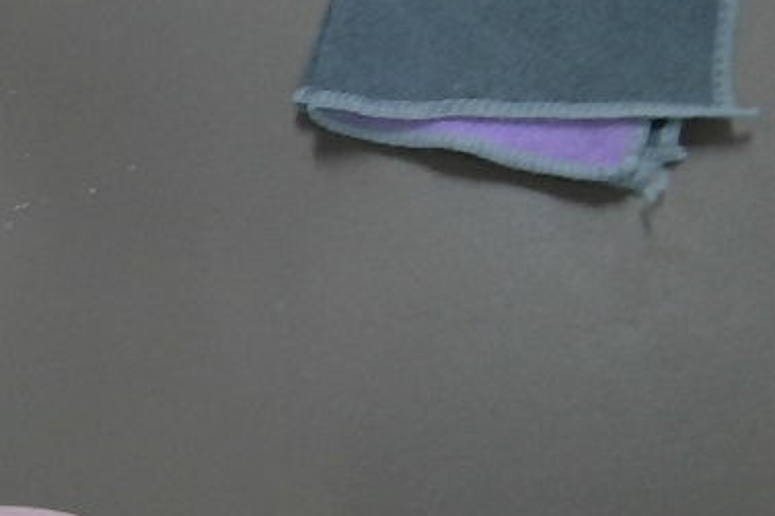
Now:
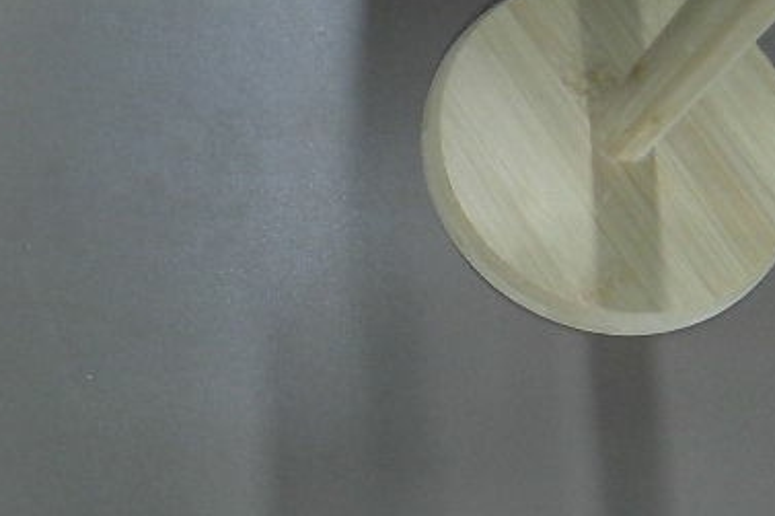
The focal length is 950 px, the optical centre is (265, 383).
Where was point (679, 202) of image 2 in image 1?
out of view
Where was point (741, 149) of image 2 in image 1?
out of view
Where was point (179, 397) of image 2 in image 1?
out of view
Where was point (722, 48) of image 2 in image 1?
out of view
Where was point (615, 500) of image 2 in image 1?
out of view
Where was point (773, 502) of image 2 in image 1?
out of view
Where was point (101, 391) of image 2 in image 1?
out of view
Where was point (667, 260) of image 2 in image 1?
out of view
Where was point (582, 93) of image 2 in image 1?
out of view
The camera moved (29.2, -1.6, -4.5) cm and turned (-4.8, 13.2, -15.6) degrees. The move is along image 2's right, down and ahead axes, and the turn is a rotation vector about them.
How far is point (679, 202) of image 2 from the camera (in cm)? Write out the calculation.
In image 1: out of view, so can't triangulate
Depth ≈ 36.5 cm
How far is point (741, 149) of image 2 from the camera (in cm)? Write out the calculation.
In image 1: out of view, so can't triangulate
Depth ≈ 37.1 cm
